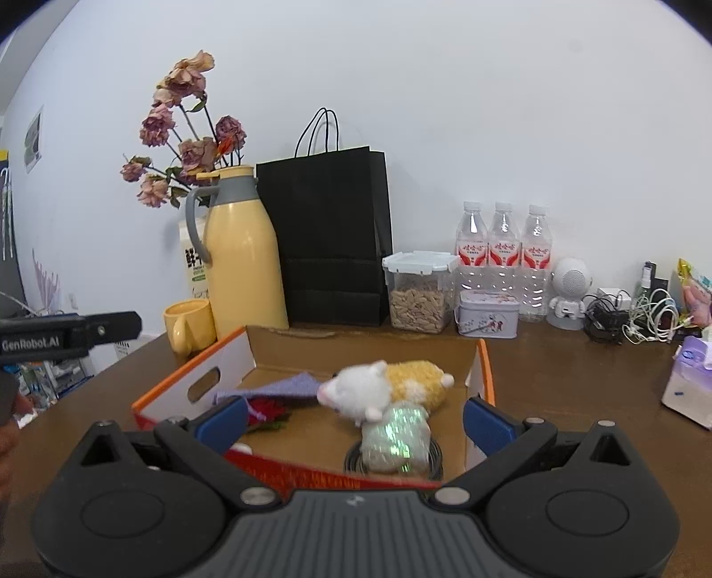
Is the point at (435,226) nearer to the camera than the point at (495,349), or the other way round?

point at (495,349)

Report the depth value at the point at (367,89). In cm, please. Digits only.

55.7

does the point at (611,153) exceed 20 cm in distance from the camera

yes

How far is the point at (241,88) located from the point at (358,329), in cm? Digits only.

65.1

